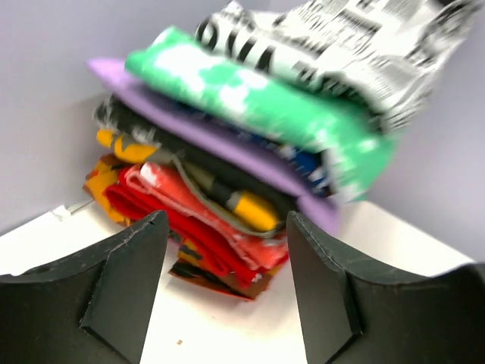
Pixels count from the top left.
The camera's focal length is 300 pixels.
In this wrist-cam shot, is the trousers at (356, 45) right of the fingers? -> Yep.
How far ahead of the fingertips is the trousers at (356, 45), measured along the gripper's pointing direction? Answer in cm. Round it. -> I'd say 29 cm.
